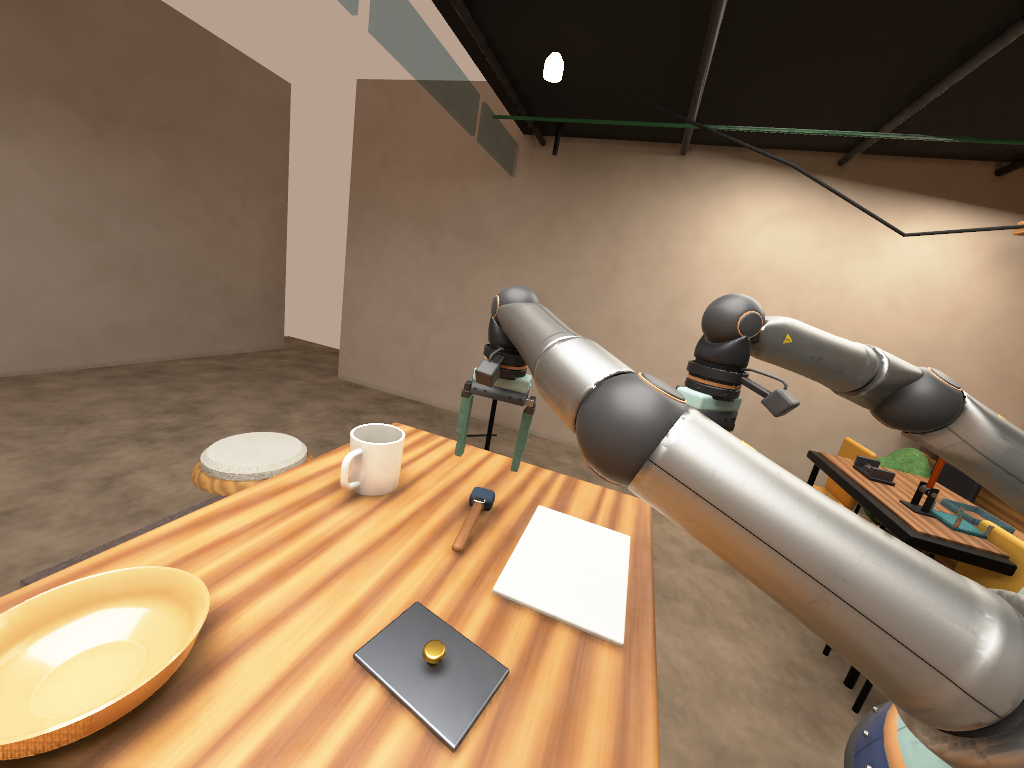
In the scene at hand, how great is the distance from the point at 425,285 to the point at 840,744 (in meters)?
4.171

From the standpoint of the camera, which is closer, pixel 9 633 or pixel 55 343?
pixel 9 633

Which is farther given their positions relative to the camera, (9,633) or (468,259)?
(468,259)

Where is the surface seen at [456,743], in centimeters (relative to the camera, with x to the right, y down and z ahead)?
(-4.5, 29.0, 30.7)

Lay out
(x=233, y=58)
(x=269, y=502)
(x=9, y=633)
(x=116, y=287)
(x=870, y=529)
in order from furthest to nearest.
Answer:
1. (x=233, y=58)
2. (x=116, y=287)
3. (x=269, y=502)
4. (x=9, y=633)
5. (x=870, y=529)

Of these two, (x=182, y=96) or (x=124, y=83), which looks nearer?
(x=124, y=83)

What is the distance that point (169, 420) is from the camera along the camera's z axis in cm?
293.4

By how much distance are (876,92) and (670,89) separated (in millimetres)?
1071

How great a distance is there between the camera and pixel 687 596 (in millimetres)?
2052

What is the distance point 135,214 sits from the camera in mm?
3695

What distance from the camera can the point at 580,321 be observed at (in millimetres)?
3613

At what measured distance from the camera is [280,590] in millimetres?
423

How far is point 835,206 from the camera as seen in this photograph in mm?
2856

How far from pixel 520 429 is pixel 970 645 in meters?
0.439

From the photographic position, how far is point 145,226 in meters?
3.788

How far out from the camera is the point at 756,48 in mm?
1912

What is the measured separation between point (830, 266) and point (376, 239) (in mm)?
4171

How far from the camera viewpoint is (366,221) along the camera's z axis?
13.674 feet

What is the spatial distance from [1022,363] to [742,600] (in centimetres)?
273.4

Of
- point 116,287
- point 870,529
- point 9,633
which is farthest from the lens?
point 116,287

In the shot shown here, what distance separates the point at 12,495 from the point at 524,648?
116.21 inches

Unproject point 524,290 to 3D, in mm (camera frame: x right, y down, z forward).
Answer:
(17, -125, 510)

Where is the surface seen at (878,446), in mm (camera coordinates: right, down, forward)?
(2912, 497, 3031)
